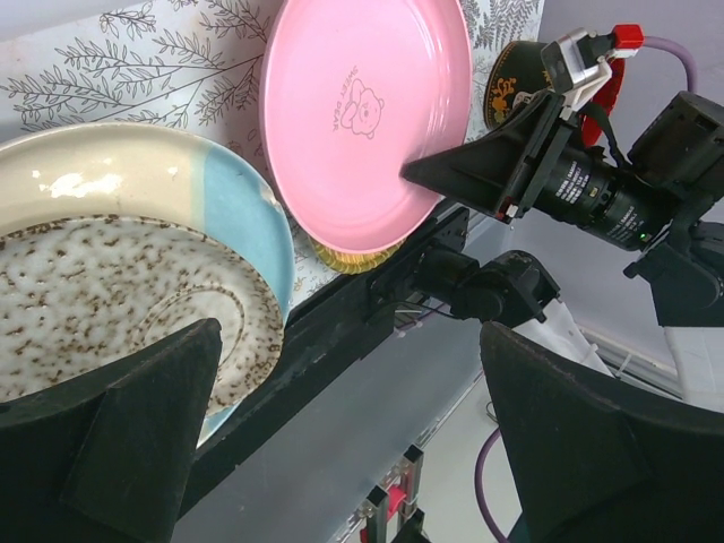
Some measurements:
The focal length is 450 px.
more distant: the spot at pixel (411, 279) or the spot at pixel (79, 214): the spot at pixel (411, 279)
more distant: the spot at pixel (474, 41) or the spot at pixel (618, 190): the spot at pixel (474, 41)
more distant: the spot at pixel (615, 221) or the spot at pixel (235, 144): the spot at pixel (615, 221)
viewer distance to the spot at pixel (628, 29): 32.3 centimetres
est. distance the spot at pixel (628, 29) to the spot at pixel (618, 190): 11.7 centimetres
